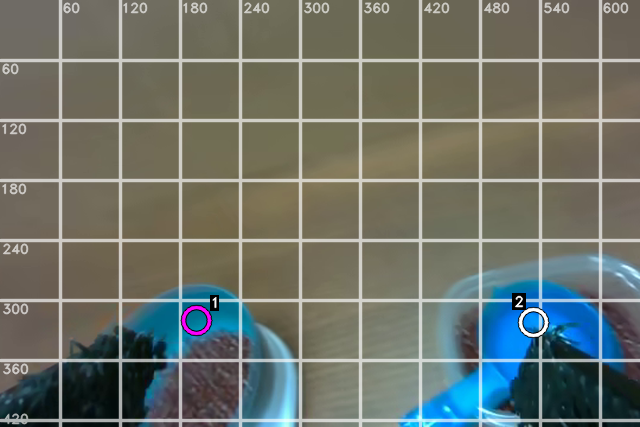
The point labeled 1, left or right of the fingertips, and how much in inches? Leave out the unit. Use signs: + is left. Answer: +6.0
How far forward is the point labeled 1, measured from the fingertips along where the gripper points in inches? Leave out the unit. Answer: 9.6
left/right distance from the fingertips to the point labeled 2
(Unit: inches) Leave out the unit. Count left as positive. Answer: -6.0
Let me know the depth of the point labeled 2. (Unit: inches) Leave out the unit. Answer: 11.9
